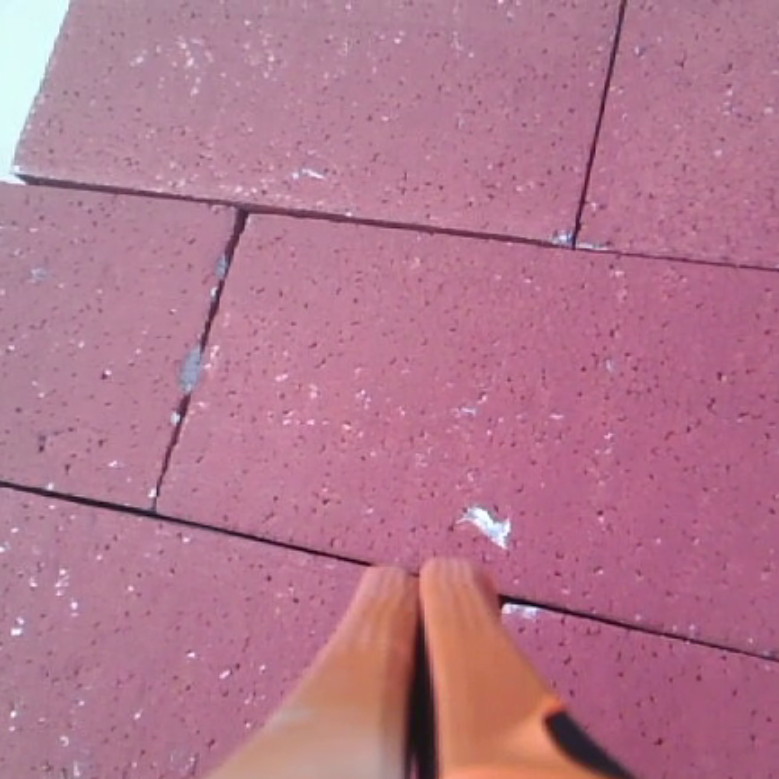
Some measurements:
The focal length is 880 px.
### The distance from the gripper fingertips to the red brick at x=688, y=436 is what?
Roughly 17.7 cm.

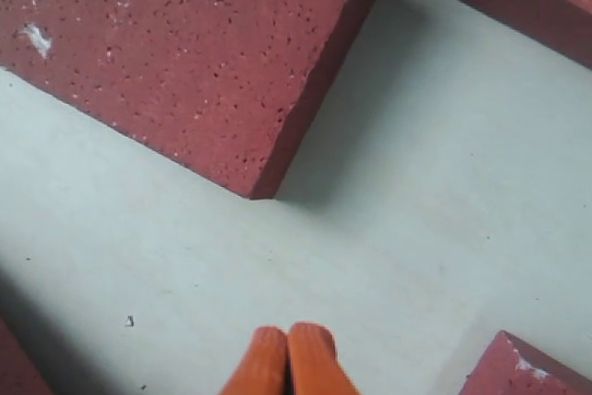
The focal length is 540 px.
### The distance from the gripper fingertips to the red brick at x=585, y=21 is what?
Roughly 17.6 cm.

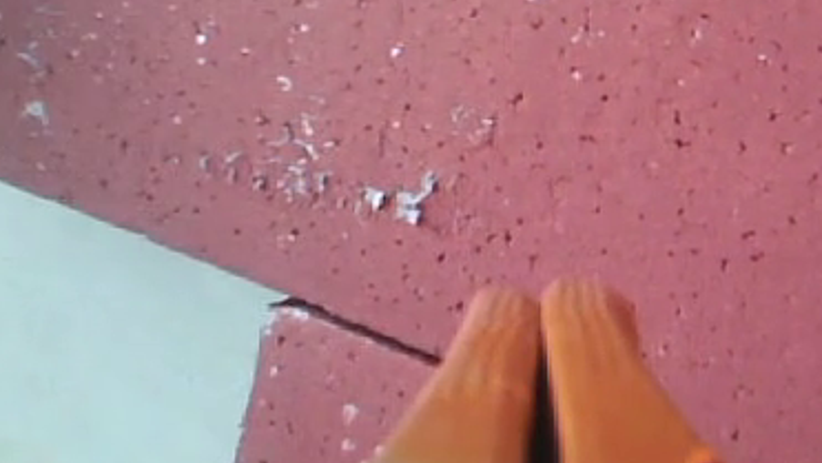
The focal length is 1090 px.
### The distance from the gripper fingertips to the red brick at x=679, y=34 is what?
Roughly 9.3 cm.

